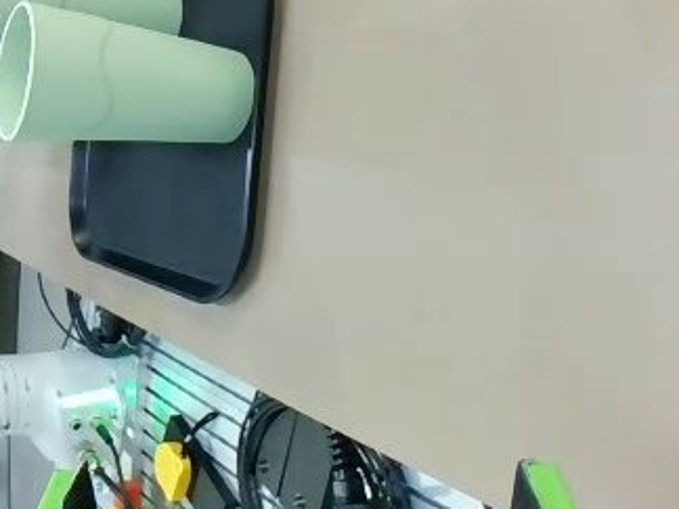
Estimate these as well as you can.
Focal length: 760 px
<question>From this vantage point, how far off is point (615, 193) in metres? Round it. Return JSON.</question>
<answer>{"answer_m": 0.30}</answer>
<question>Tell me if point (409, 193) is beyond 0.9 meters from the camera. Return JSON.</question>
<answer>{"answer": false}</answer>
<question>camera to point (38, 183) longer than camera to point (640, 392)? Return JSON.</question>
<answer>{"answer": true}</answer>
<question>In three-dimensional space, how far apart are point (640, 392) and point (409, 193) in metres? Round it. Return JSON.</question>
<answer>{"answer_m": 0.16}</answer>
